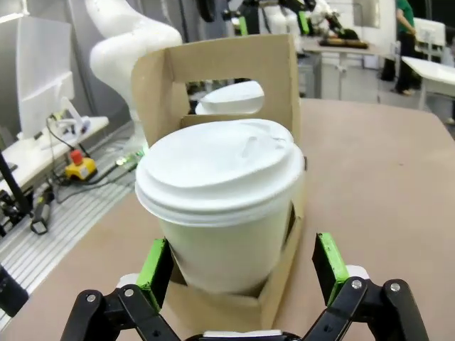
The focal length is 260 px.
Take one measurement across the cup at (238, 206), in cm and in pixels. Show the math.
Actual size ~ 9.7 cm
Edges: (191, 126), (273, 267)
Size in the image = sqrt((273 - 191)**2 + (267 - 126)**2) = 163 px
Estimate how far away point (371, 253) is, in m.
0.248
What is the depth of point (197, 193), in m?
0.104
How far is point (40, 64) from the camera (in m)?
0.634
